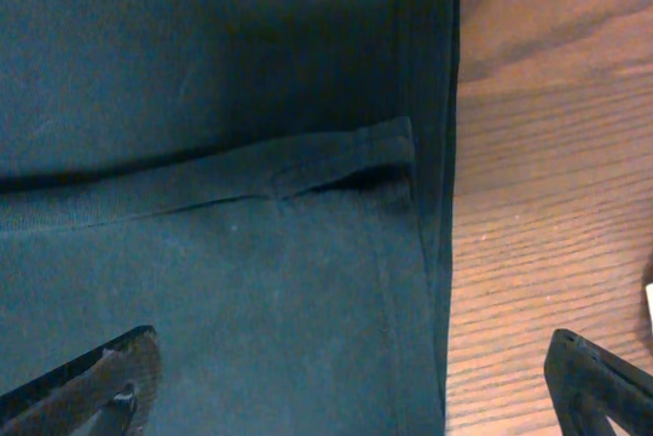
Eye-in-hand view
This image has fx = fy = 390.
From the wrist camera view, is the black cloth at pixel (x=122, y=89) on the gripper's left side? yep
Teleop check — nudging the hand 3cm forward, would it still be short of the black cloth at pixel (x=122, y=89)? yep
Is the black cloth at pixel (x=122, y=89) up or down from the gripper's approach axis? up
